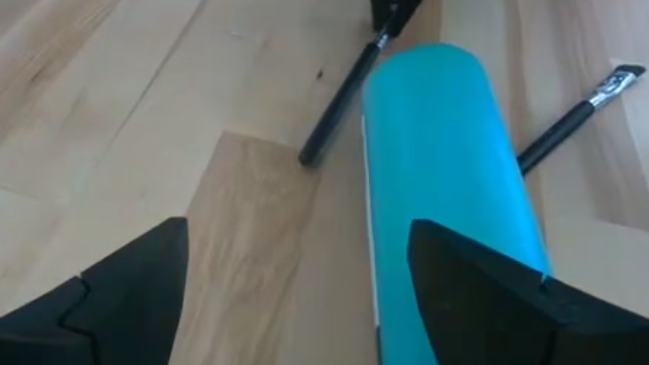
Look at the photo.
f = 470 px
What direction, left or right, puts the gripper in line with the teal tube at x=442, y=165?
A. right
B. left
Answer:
A.
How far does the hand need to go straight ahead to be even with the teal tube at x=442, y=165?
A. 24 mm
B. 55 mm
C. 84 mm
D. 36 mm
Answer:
D.
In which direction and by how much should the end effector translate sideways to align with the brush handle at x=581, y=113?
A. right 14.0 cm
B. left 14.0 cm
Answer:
A.
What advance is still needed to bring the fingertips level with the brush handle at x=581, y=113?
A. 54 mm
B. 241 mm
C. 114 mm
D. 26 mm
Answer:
C.
